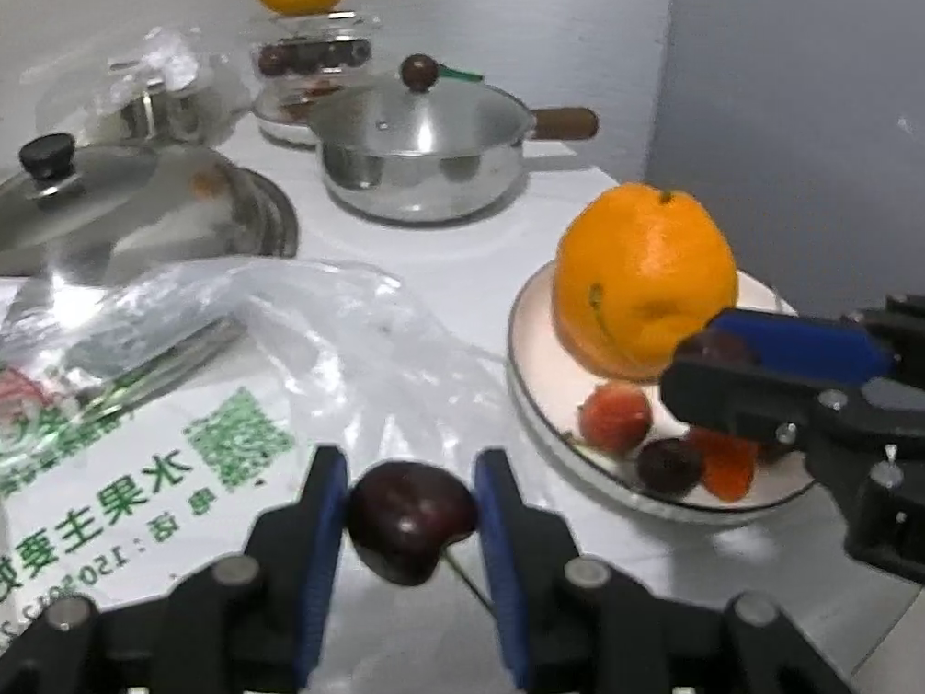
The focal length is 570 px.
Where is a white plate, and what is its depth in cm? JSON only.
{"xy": [519, 375], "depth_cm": 24.1}
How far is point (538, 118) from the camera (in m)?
0.416
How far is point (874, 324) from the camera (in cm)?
12.1
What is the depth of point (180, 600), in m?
0.069
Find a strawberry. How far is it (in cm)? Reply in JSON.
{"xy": [613, 417], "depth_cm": 22.2}
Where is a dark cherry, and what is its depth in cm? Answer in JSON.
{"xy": [410, 524], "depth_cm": 10.4}
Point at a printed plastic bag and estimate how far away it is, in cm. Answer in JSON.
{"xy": [116, 429], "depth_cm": 26.1}
